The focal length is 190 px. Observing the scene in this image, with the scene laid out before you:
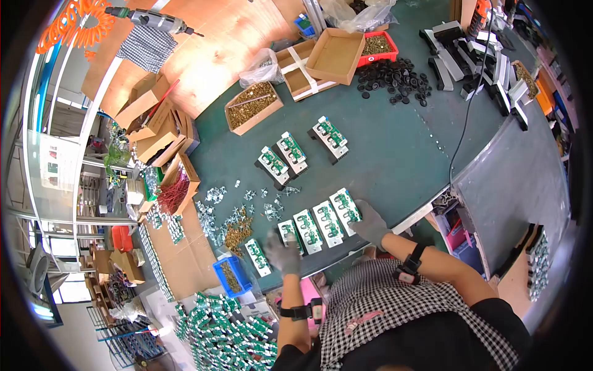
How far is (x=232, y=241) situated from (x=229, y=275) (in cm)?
13.7

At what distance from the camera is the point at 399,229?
0.50m

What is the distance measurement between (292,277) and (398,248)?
255mm

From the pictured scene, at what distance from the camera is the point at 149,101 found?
54.3 centimetres

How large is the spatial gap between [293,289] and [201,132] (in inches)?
30.33

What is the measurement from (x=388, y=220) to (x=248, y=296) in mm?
555

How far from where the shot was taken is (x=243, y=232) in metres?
0.64

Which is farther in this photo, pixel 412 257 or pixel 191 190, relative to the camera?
pixel 191 190

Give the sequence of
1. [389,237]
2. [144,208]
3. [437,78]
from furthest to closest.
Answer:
[144,208], [437,78], [389,237]

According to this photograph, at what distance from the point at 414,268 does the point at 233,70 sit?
37.07 inches

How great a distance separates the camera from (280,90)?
2.171 ft

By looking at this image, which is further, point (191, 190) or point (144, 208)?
point (144, 208)

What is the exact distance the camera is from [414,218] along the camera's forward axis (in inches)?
19.45

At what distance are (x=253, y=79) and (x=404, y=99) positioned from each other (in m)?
0.51

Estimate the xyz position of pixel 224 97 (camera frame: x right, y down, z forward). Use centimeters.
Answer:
(-32.2, -37.5, 78.6)

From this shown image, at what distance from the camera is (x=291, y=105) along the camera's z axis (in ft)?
2.10

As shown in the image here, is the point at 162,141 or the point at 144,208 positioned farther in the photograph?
the point at 144,208

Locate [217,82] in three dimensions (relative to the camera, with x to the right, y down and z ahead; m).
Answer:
(-0.350, -0.438, 0.746)

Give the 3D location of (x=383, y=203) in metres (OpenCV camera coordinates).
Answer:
(0.259, 0.073, 0.499)

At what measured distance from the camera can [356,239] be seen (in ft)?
1.66

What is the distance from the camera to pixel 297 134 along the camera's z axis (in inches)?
24.20

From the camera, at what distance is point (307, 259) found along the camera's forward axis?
1.717ft

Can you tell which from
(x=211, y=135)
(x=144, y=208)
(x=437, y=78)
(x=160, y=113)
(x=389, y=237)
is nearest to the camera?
(x=389, y=237)
